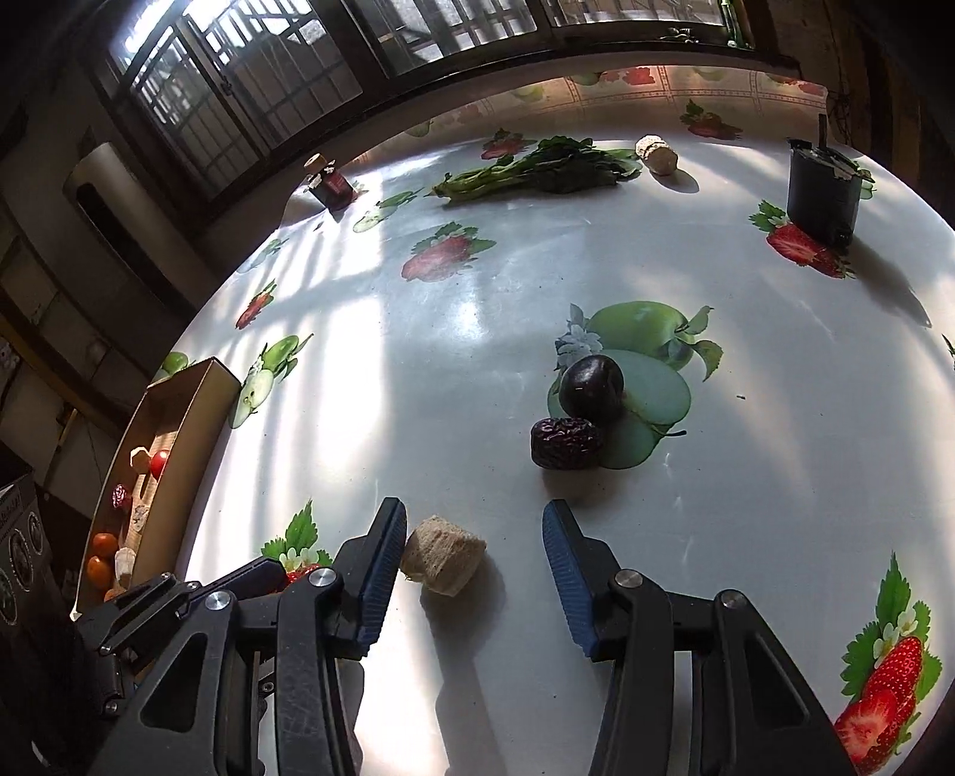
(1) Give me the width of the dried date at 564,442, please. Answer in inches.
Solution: It's about 1.0 in across.
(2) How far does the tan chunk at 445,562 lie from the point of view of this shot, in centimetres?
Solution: Somewhere near 11.0 cm.
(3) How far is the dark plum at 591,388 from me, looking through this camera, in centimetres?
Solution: Close to 12.6 cm.
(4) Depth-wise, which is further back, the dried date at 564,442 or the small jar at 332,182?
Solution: The more distant is the small jar.
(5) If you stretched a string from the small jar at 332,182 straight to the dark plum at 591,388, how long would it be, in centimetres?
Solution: Best guess: 55.6 cm.
